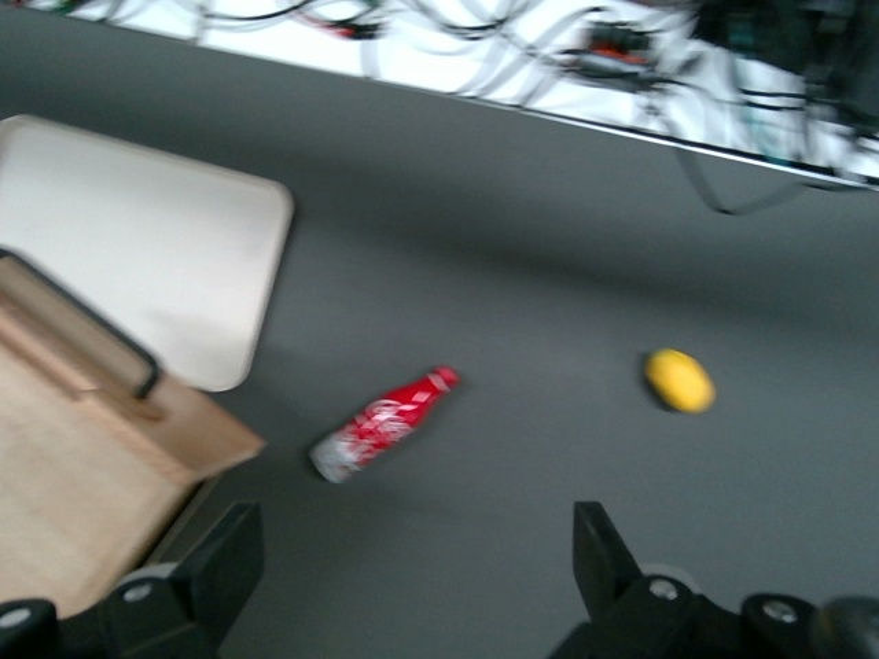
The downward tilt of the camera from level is 89 deg.
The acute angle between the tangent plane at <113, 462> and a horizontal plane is 10 deg.
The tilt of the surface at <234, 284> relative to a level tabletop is 0 deg.
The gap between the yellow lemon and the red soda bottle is 23 cm.
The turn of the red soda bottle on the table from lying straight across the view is 36 deg.
